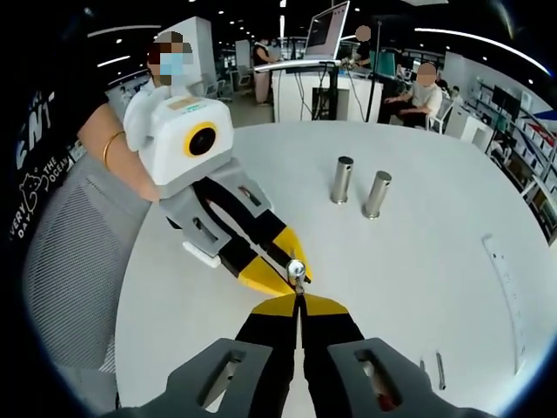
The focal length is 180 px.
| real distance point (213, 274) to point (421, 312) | 23.3 centimeters. |
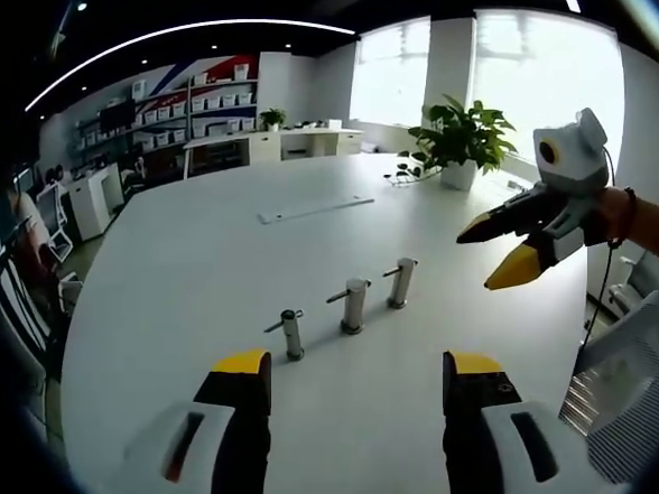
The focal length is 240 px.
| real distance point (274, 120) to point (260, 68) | 252.3 centimeters. |
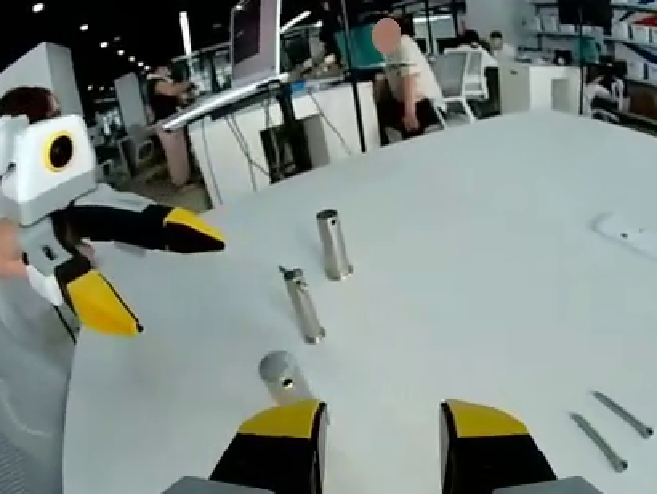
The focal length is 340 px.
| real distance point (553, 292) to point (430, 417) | 15.2 centimeters. |
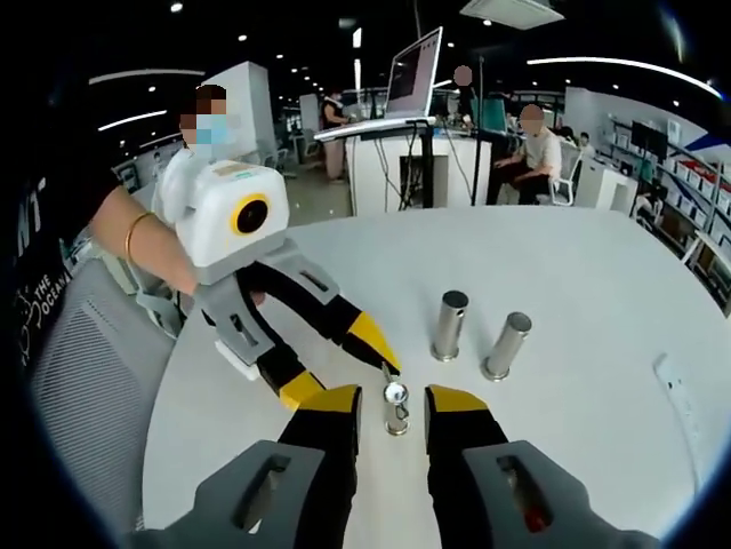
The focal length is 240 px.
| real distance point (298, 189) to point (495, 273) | 367.6 centimeters. |
